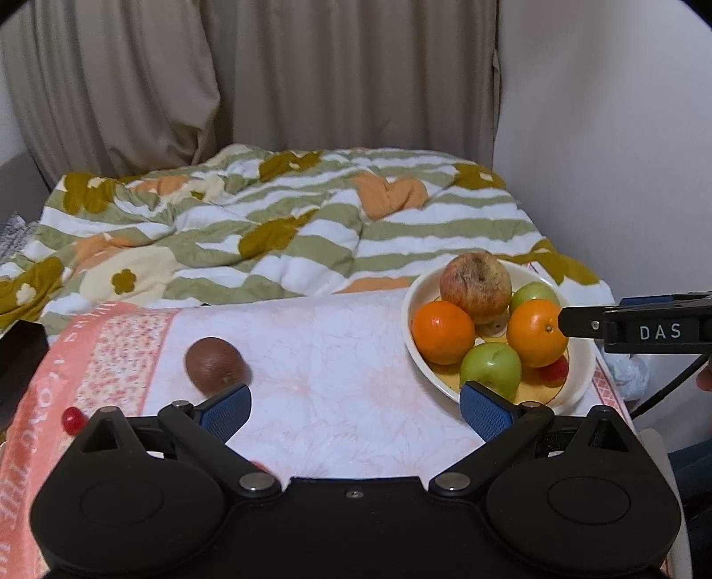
Comparing the surface at (415, 273) with the surface at (440, 61), the object at greater depth is the surface at (440, 61).
Seen from the camera, the surface at (422, 83) lies at a depth of 112 centimeters.
Relative to the camera, the surface at (243, 336) sits at a depth of 33 centimeters.
